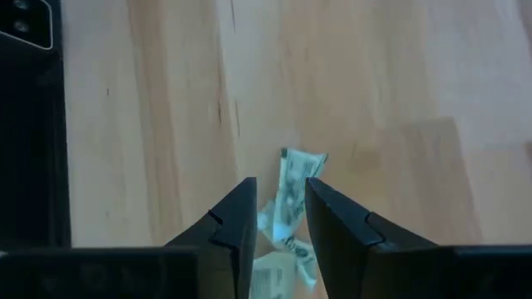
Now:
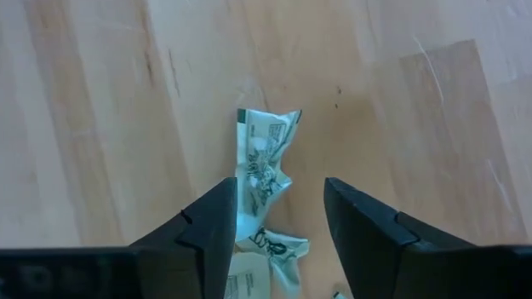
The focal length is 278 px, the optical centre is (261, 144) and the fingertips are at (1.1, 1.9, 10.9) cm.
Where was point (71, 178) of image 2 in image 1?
[151, 189]
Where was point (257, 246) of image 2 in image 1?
[288, 248]
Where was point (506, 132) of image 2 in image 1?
[475, 186]
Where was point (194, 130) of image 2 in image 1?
[248, 161]
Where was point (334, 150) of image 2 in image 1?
[350, 186]
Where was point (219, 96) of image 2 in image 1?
[268, 139]
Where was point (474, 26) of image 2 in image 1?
[456, 108]
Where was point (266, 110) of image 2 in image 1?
[302, 151]
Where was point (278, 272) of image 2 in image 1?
[302, 269]
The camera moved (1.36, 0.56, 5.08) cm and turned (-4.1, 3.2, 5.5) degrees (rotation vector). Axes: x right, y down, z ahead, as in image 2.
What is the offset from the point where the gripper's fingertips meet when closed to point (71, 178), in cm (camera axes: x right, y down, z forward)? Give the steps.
Same point in image 1: (151, 189)
Lens distortion: small
Without the rotation = (151, 189) rotated by (4.1, -3.2, -5.5) degrees = (138, 181)
Disparity in x = 138 − 71 = 67 px
Pixels from centre = 138 − 261 = -123 px
Depth = (focal length × move right − pixels from centre × move ahead) / disparity = (278 × 1.36 − (-123) × 5.08) / 67 = (378.08 − (-624.84)) / 67 = 1002.92 / 67 = 15.0 cm
Right of the camera = (x − centre x) × depth / focal length = (71 − 261) × 15.0 / 278 = -10.3 cm
Down from the camera = (y − centre y) × depth / focal length = (178 − 144) × 15.0 / 278 = 1.8 cm
Offset = (right, down, depth) − fingertips = (-10.3, 1.8, 15.0) − (1.1, 1.9, 10.9) = (-11.4, -0.1, 4.1) cm
Between the fingers? no
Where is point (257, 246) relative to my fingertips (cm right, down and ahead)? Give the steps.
Same point in image 1: (288, 248)
Lens distortion: small
Without the rotation = (288, 248) rotated by (4.1, -3.2, -5.5) degrees = (281, 223)
Disparity in x = 281 − 257 = 24 px
Pixels from centre = 281 − 261 = 20 px
Depth = (focal length × move right − pixels from centre × move ahead) / disparity = (278 × 1.36 − 20 × 5.08) / 24 = (378.08 − 101.6) / 24 = 276.48 / 24 = 11.5 cm
Right of the camera = (x − centre x) × depth / focal length = (257 − 261) × 11.5 / 278 = -0.2 cm
Down from the camera = (y − centre y) × depth / focal length = (246 − 144) × 11.5 / 278 = 4.2 cm
Offset = (right, down, depth) − fingertips = (-0.2, 4.2, 11.5) − (1.1, 1.9, 10.9) = (-1.3, 2.3, 0.6) cm
Between the fingers? no
